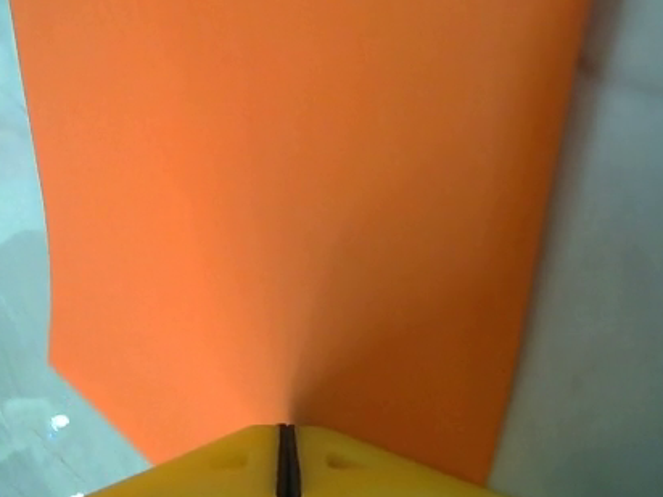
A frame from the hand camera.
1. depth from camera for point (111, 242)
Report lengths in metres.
0.112
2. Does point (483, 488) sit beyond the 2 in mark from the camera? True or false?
True
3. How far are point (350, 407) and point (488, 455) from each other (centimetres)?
2.0
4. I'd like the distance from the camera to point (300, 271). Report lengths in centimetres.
8.1
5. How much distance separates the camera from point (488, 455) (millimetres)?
71
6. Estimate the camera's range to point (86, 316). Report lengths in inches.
5.1
